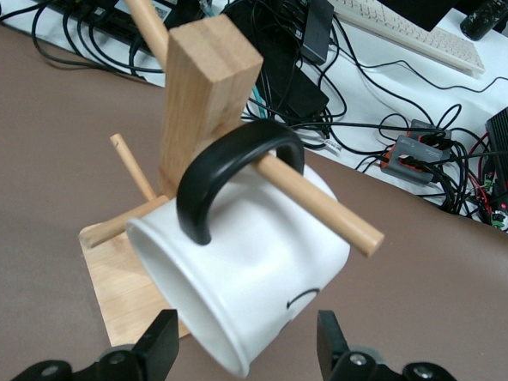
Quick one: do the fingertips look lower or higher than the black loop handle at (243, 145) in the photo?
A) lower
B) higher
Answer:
A) lower
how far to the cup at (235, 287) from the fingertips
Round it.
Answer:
4 cm.
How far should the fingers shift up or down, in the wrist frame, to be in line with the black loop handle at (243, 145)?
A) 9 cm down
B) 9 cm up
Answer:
B) 9 cm up
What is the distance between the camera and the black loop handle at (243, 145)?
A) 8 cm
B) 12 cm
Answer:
B) 12 cm
